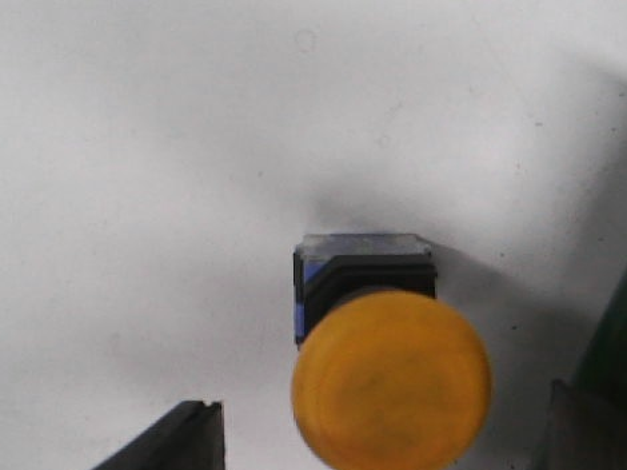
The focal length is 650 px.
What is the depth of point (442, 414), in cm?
12.6
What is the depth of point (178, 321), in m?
0.19
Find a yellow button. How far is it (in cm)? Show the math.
Location: (391, 379)
Endpoints: (292, 387), (490, 387)
Size in pixels = 490 - 292 = 198 px
Real size ≈ 3.8 cm
Distance from the camera = focal length × real size / size in pixels = 650 × 3.8 / 198 = 12.5 cm
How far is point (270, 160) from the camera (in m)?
0.18
